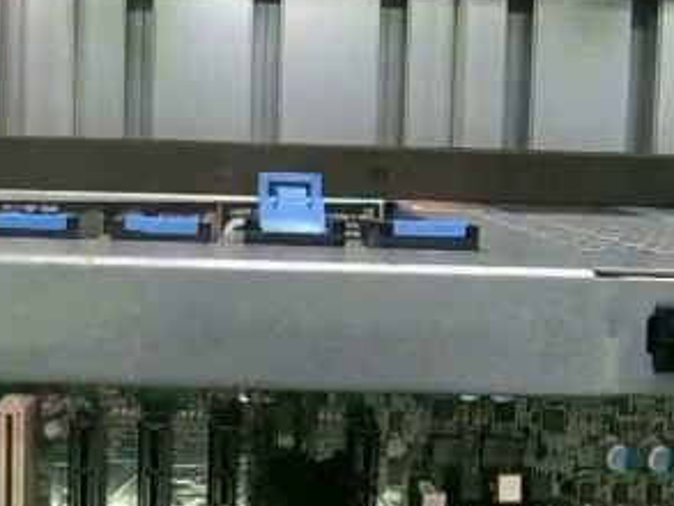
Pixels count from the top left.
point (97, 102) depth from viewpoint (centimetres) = 27.8
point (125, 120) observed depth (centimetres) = 27.9
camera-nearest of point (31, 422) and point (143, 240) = point (143, 240)
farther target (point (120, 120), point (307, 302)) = point (120, 120)
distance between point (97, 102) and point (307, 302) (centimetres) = 18.3
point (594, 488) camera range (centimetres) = 28.3
